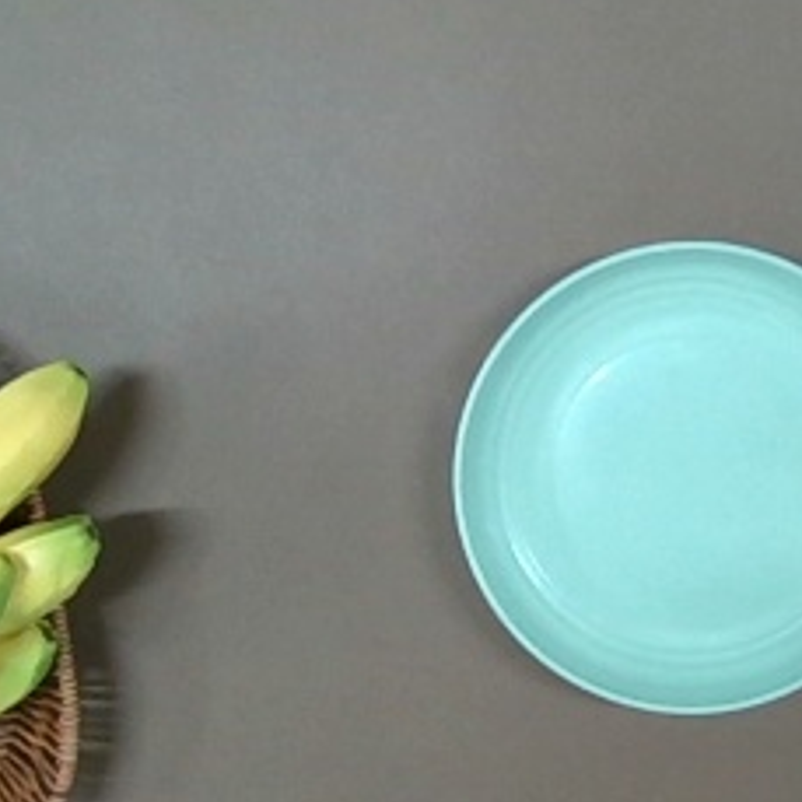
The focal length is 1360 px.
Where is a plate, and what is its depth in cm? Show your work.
Position in the image: (695, 446)
Edge pixels: (691, 243), (691, 712)
Span in the image = 712 - 243 = 469 px
Real span ≈ 19.9 cm
Depth = focal length · real span / span in the image = 1360 · 19.9 / 469 = 57.7 cm
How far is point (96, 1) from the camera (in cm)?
56.9
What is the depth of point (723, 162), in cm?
57.1
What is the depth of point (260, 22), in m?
0.569
